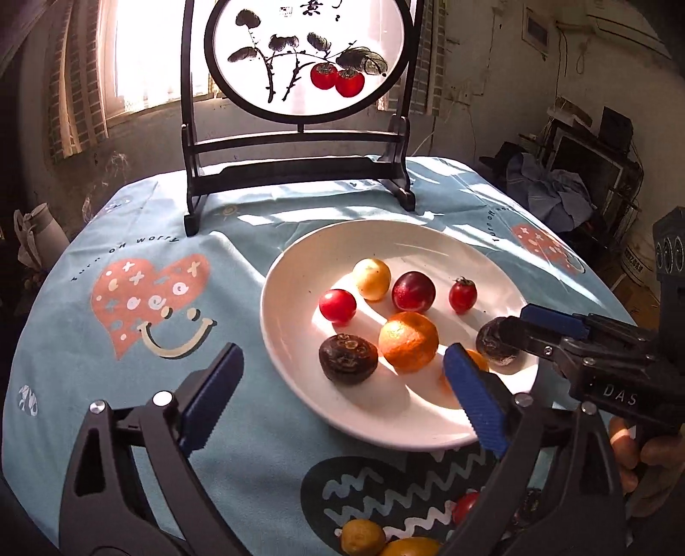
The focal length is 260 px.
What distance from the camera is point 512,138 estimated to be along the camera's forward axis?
3.581ft

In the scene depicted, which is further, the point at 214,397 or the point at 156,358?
the point at 156,358

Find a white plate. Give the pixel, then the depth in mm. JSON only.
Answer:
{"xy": [299, 265], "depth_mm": 252}

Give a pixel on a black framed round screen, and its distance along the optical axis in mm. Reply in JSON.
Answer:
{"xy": [306, 56], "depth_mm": 276}

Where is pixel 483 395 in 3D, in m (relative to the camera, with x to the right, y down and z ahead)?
(0.049, 0.044, 0.075)

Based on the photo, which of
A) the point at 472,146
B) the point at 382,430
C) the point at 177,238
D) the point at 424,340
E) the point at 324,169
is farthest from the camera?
the point at 472,146

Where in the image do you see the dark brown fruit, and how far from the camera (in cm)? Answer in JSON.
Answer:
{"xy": [348, 358], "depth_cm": 17.1}

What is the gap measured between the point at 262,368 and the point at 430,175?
0.521 m

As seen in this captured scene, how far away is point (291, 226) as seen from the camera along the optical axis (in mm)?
331

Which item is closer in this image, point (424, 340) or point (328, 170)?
point (424, 340)

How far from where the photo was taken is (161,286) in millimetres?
232

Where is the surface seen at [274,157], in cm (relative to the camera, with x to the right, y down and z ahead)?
(-26.6, -44.3, 93.4)

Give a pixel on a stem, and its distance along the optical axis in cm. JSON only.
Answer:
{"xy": [464, 281], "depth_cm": 23.4}

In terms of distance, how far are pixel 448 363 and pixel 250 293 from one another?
0.647ft

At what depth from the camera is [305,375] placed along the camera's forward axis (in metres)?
0.168

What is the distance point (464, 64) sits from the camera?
0.822 meters

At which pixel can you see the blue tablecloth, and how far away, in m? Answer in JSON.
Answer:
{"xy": [128, 239], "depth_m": 0.286}

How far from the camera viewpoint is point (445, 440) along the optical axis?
0.126 meters

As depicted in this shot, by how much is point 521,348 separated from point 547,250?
0.332 m

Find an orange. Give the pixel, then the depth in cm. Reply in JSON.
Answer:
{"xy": [408, 341], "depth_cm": 17.1}

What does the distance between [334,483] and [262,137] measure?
40.8cm

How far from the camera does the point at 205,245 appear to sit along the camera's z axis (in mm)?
285

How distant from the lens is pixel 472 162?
1.144 meters
